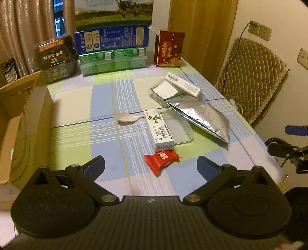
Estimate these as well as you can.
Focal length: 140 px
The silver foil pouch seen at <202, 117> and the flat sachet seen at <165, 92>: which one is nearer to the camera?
The silver foil pouch
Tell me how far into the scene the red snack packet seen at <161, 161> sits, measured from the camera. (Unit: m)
0.269m
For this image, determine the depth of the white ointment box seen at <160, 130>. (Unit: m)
0.300m
